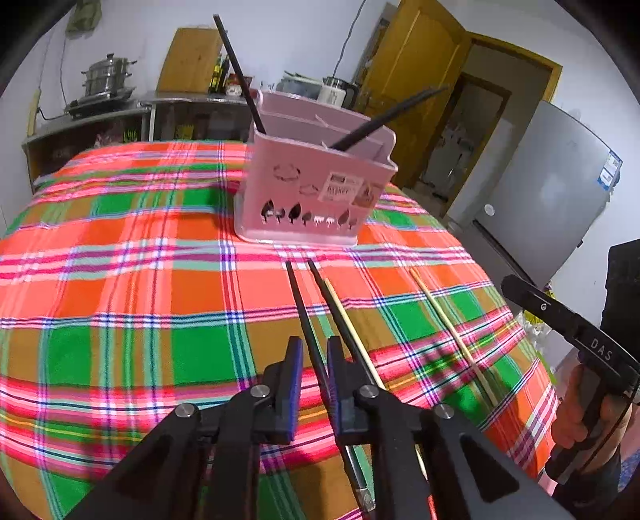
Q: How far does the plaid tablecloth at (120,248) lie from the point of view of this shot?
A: ~173mm
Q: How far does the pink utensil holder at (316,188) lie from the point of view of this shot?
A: ~221mm
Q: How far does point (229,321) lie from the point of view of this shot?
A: ~172mm
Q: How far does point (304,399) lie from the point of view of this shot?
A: ~151mm
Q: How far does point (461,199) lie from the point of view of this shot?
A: ~2538mm
